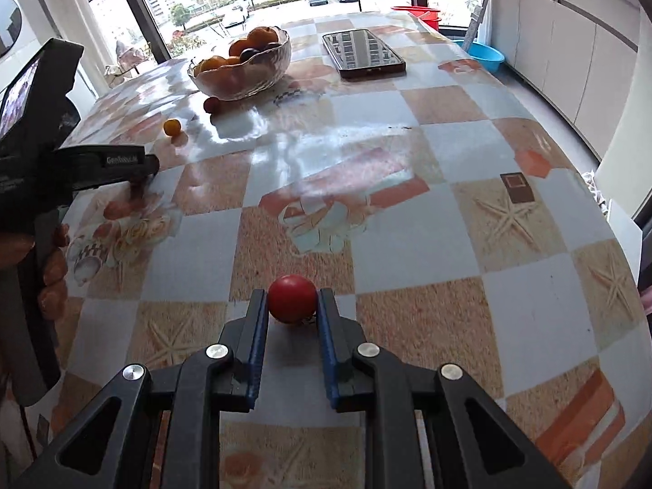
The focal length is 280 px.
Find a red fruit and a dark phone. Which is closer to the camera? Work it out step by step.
Red fruit: at (293, 294), depth: about 11.3 cm
Dark phone: at (359, 52), depth: about 27.6 cm
Comparison: 11.3 < 27.6
Closer: red fruit
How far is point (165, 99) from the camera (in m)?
0.361
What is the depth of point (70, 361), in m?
0.138
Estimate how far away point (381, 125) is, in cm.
19.7
